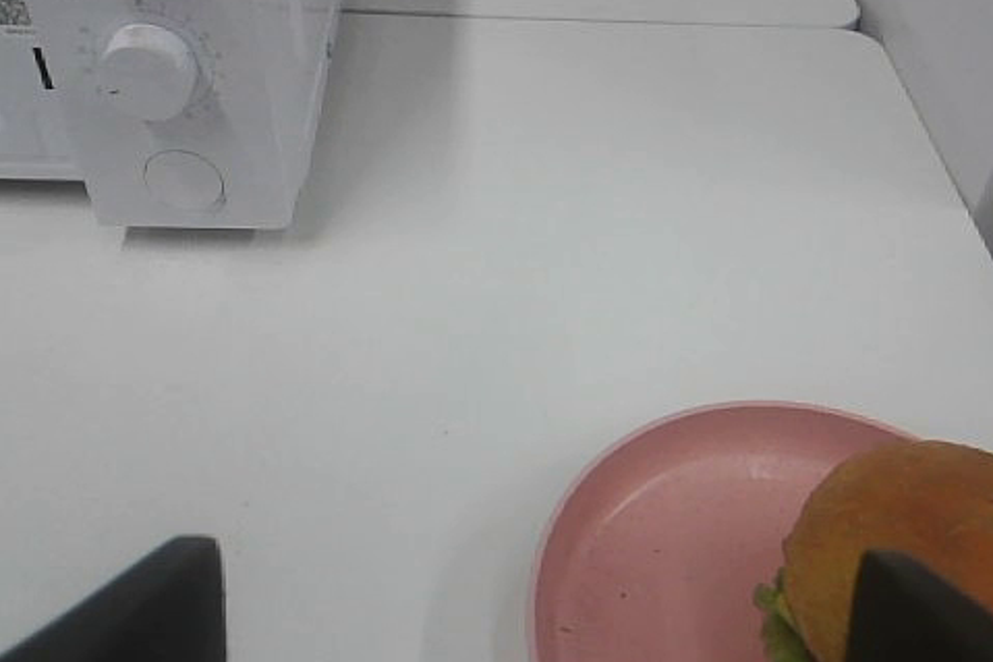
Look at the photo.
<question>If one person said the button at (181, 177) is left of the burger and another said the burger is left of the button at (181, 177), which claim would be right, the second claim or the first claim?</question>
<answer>the first claim</answer>
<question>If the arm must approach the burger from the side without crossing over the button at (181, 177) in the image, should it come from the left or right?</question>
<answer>right</answer>
